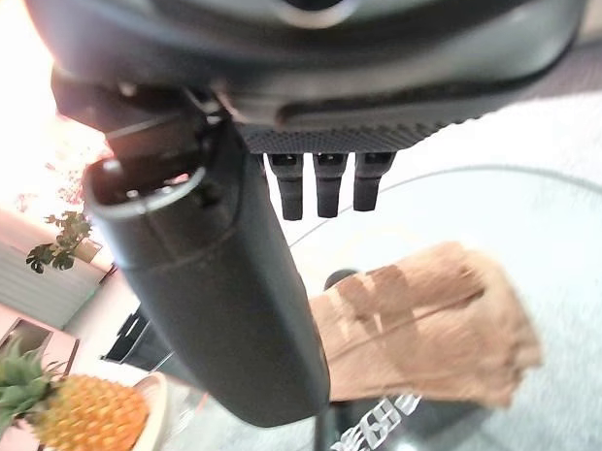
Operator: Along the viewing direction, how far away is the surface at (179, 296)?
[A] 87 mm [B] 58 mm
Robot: B
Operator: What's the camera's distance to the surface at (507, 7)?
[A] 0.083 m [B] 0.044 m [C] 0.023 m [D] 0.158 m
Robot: B
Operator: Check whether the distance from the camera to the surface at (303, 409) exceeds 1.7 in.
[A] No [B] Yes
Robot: B
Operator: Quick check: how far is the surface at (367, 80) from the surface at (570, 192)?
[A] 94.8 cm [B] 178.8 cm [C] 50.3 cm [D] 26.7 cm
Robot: D
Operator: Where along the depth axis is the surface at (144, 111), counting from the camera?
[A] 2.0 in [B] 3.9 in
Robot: A
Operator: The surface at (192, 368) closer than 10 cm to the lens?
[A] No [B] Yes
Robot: B
